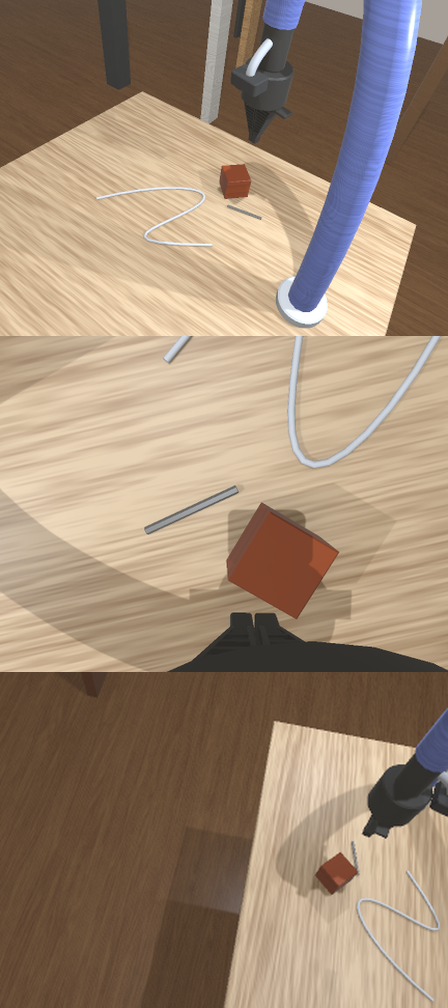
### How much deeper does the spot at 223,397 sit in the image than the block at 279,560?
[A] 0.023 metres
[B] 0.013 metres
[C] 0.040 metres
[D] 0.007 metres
C

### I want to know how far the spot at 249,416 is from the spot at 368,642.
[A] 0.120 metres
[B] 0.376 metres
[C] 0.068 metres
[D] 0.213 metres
D

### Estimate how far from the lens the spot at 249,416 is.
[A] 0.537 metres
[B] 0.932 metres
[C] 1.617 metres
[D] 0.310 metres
D

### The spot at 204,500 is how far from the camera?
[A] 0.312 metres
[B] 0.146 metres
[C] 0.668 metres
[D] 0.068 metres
A

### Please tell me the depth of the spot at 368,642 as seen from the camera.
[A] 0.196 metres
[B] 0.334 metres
B

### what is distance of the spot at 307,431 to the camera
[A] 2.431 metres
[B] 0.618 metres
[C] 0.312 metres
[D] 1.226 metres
C

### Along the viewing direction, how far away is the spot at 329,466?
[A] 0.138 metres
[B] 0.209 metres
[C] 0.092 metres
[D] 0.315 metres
D

